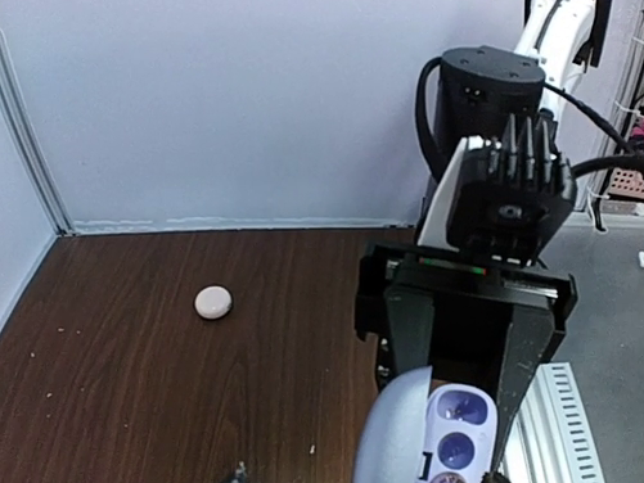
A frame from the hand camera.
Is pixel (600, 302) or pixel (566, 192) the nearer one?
pixel (566, 192)
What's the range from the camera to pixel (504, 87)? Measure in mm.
around 185 millimeters
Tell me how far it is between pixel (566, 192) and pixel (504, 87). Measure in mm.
around 99 millimeters
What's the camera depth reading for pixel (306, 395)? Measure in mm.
around 467 millimeters
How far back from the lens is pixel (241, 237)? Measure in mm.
around 687 millimeters
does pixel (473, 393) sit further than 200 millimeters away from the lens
no
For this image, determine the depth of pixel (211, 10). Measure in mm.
around 537 millimeters
